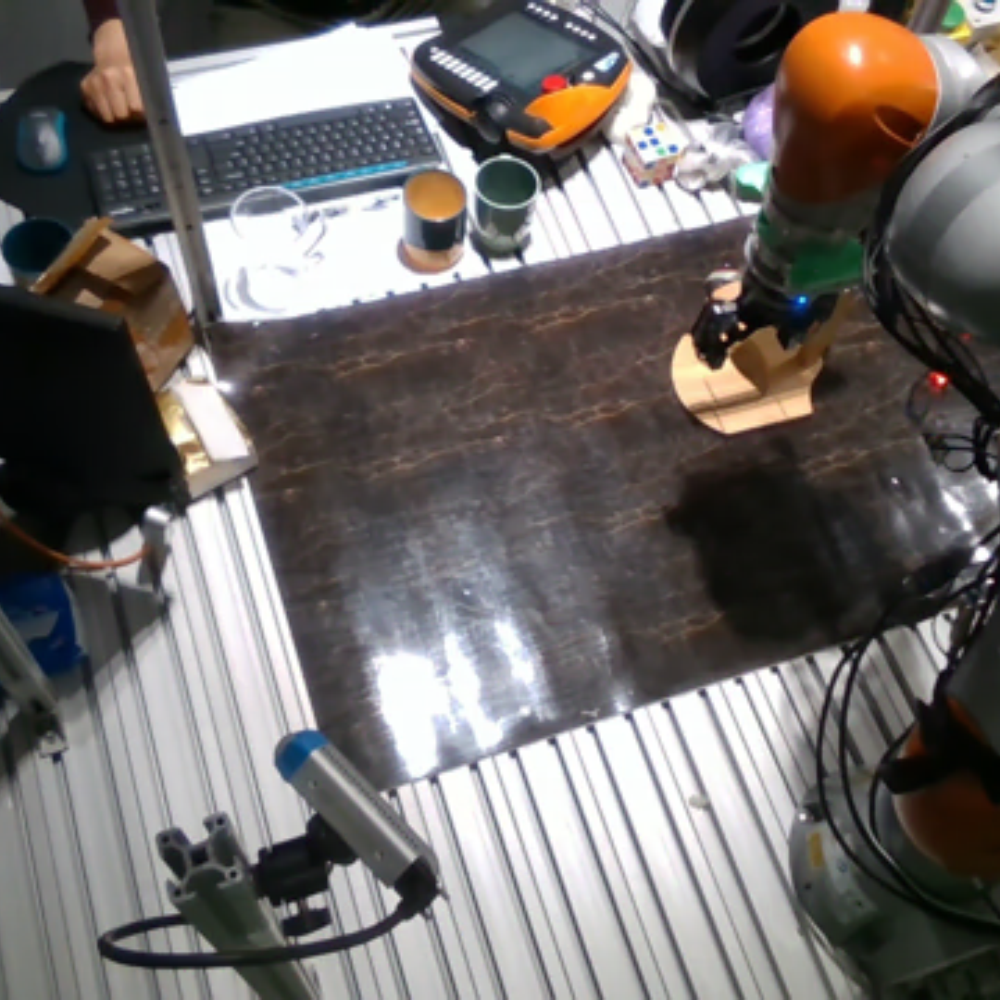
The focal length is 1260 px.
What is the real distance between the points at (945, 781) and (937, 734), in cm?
3.5
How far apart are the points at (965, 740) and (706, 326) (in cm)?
49.9
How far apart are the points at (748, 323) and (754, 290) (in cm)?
5.5
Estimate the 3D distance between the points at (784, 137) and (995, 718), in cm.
48.1
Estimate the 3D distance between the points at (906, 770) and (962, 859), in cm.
7.6
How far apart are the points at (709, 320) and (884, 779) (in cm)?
47.9
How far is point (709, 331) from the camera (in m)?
1.247
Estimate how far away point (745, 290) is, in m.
1.222
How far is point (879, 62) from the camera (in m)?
0.942
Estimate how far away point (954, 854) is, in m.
0.955
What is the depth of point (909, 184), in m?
0.886
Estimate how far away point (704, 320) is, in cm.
125.3
